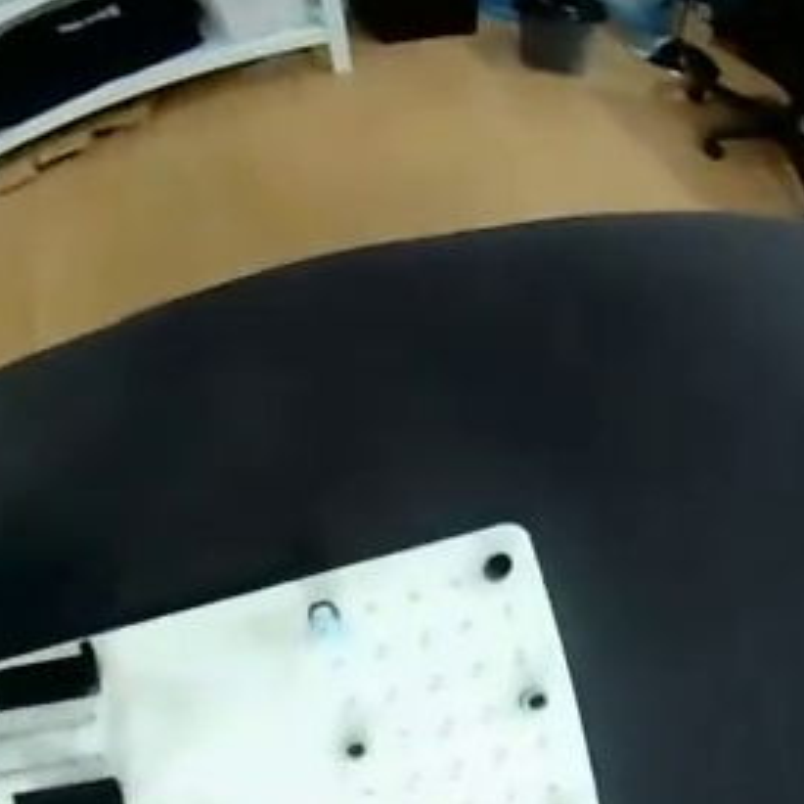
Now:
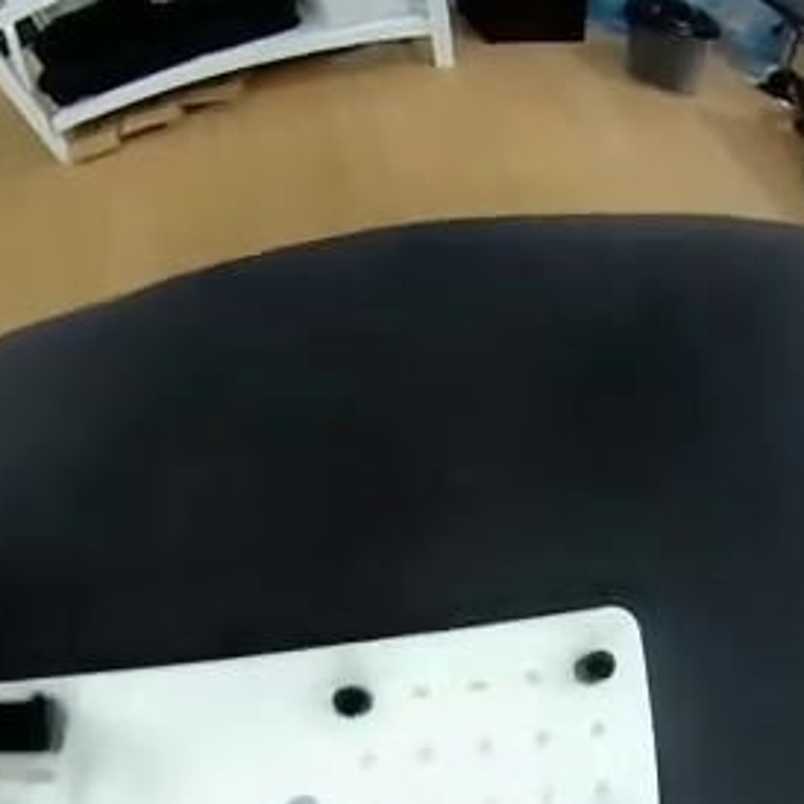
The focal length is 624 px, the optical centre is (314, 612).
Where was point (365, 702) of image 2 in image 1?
[331, 619]
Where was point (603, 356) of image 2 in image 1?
[484, 342]
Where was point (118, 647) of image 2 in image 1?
[135, 604]
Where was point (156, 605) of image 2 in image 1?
[162, 568]
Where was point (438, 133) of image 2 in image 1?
[342, 137]
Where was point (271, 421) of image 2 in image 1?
[235, 419]
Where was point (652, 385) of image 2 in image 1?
[525, 359]
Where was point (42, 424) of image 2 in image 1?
[45, 439]
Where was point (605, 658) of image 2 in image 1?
[504, 559]
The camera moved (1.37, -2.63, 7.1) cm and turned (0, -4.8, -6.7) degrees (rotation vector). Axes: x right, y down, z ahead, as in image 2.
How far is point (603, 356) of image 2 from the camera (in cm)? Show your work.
In image 1: (484, 342)
Lens distortion: too large to triangulate
Depth by eye ≈ 21.2 cm
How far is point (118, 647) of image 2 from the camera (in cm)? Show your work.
In image 1: (135, 604)
Lens distortion: small
With the camera's turn undone = (135, 604) rotated by (0, 4.8, 6.7) degrees = (192, 587)
Shift in x = 192 - 118 = 74 px
Pixels from centre = 192 - 314 = -122 px
Depth = (focal length · move right - pixels from centre · move ahead) / shift = (624 · 1.37 - (-122) · 7.1) / 74 = (854.88 - (-866.2)) / 74 = 1721.08 / 74 = 23.3 cm
